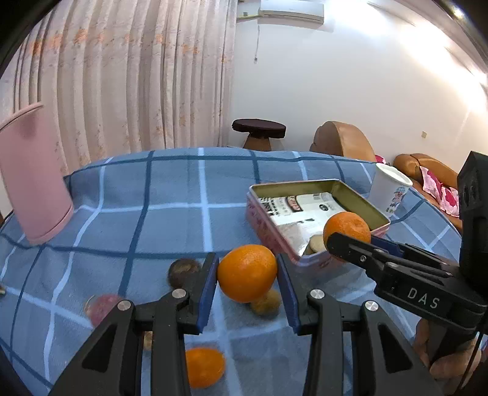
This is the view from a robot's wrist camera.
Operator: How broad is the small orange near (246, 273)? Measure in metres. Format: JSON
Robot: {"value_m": 0.036}
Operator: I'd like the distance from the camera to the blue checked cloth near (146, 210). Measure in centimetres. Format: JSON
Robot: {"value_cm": 27.9}
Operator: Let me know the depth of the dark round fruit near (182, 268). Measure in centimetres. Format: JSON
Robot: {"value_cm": 17.7}
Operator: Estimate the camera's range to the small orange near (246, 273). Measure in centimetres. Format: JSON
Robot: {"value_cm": 9.9}
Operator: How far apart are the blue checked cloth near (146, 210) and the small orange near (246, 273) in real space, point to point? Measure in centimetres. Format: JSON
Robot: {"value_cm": 24.5}
